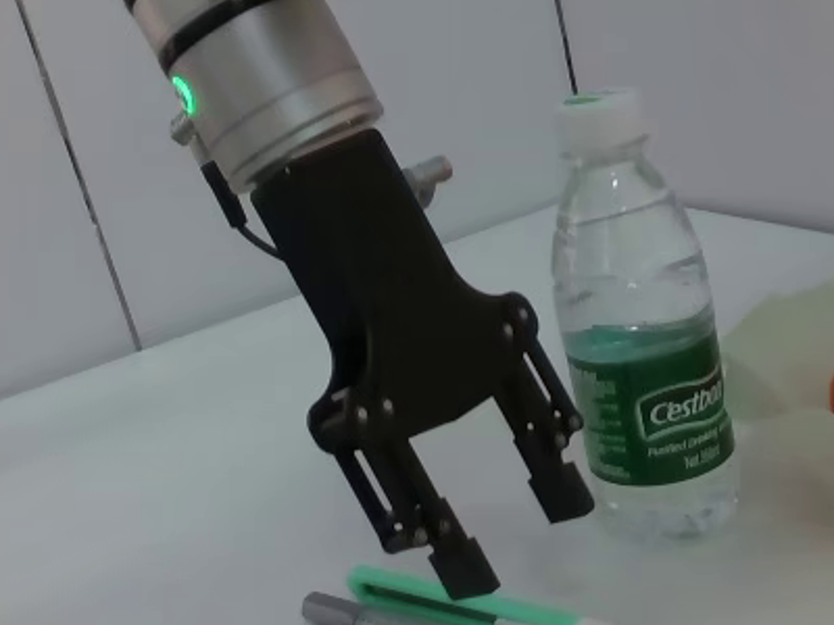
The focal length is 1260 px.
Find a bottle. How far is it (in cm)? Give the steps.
Pixel: (628, 259)
Endpoints: (599, 94), (673, 538)
Apparent size = sqrt((673 - 599)**2 + (538 - 94)**2) = 450 px
Real size ~ 17.7 cm
Distance from the camera = focal length * real size / apparent size = 1260 * 17.7 / 450 = 49.6 cm
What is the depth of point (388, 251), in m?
0.395
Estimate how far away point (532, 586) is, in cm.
49.7
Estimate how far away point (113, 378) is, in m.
0.906
